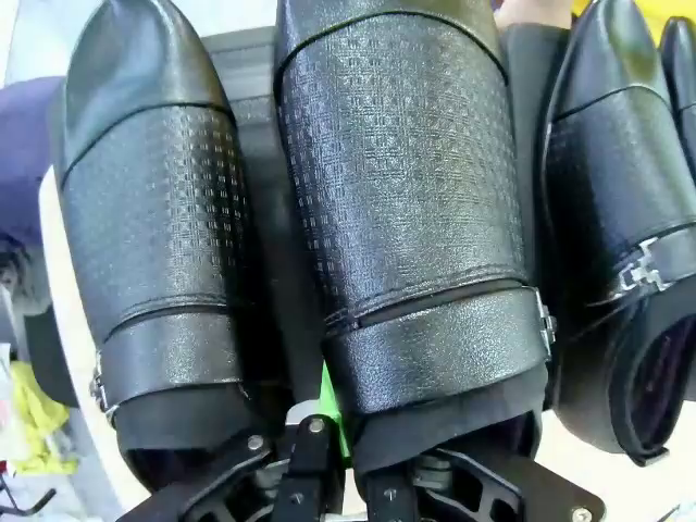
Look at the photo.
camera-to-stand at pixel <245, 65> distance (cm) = 16.0
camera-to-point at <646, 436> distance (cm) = 17.1
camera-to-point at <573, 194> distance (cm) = 17.5
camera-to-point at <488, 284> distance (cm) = 8.9
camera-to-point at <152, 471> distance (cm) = 10.6
